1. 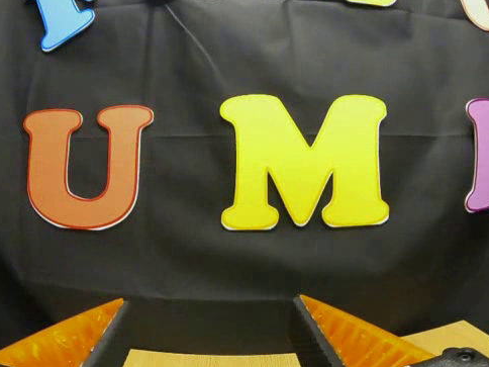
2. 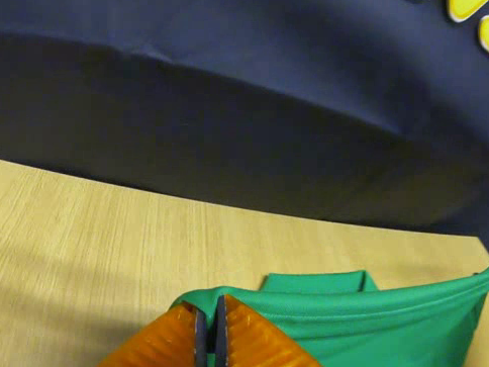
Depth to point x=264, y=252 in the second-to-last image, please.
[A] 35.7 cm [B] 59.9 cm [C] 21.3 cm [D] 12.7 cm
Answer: [B] 59.9 cm
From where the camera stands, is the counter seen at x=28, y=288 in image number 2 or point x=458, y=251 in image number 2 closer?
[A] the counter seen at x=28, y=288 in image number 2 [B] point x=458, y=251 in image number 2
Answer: [A] the counter seen at x=28, y=288 in image number 2
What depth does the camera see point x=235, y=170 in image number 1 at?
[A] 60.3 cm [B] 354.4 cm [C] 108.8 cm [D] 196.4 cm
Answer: [A] 60.3 cm
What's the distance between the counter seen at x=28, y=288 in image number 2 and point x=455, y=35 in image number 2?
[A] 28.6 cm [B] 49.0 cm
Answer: [B] 49.0 cm
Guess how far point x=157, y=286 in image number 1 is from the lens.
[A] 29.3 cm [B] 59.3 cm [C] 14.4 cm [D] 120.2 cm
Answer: [B] 59.3 cm
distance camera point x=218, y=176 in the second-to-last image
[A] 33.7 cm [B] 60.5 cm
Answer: [B] 60.5 cm
